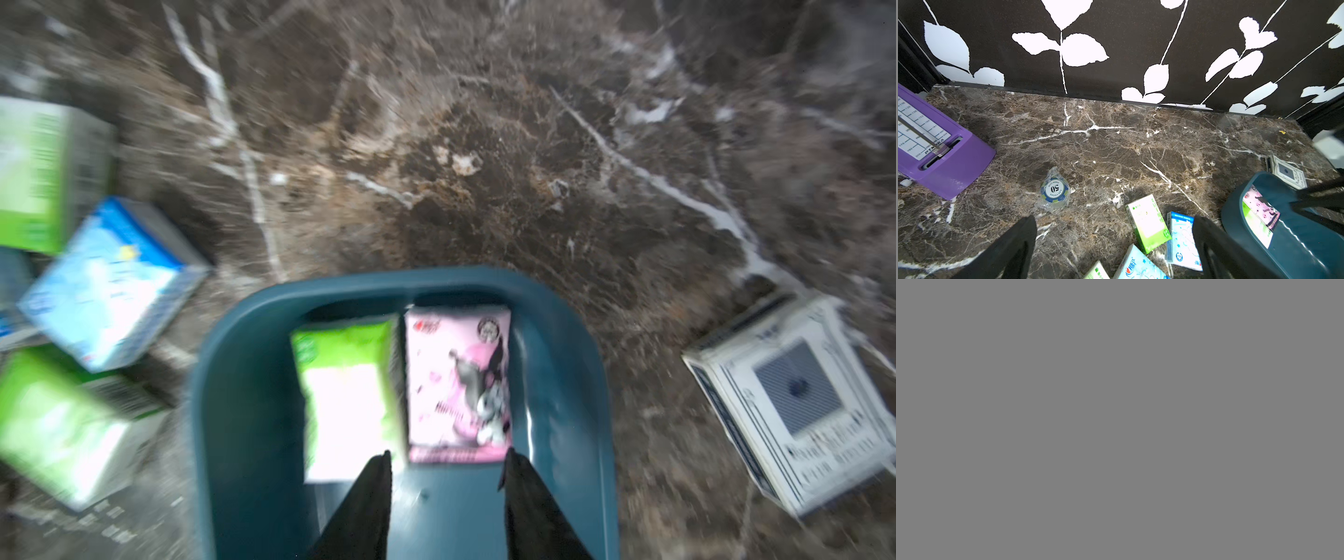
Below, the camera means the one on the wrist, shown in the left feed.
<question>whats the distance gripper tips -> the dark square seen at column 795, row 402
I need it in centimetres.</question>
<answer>19</answer>
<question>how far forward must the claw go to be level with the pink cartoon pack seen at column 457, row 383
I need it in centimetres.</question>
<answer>5</answer>
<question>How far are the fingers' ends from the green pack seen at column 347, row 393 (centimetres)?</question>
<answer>7</answer>
